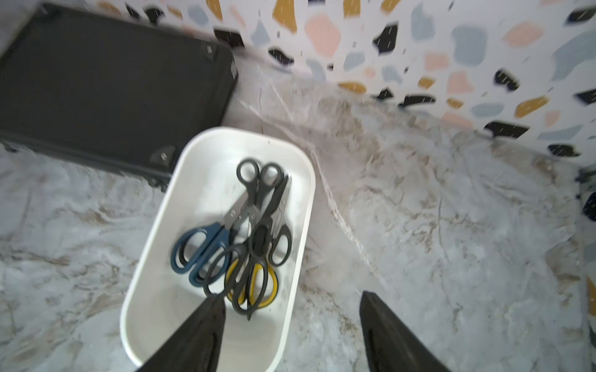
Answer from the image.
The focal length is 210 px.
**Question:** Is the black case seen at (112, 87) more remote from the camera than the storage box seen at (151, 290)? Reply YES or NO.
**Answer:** YES

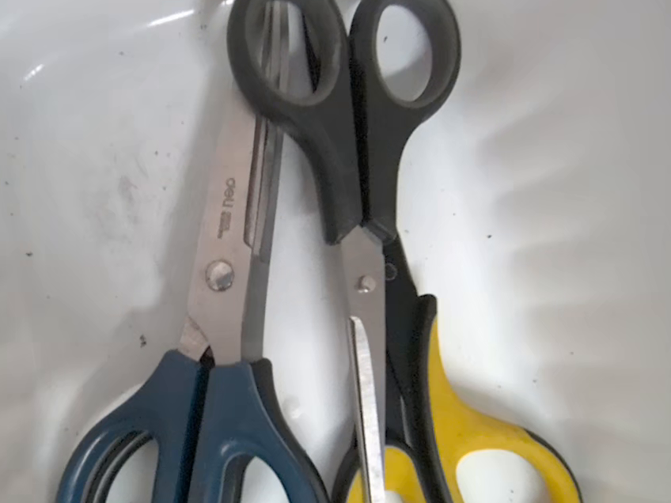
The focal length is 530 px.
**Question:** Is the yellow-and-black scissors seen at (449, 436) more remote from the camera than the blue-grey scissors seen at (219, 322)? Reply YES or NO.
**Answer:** YES

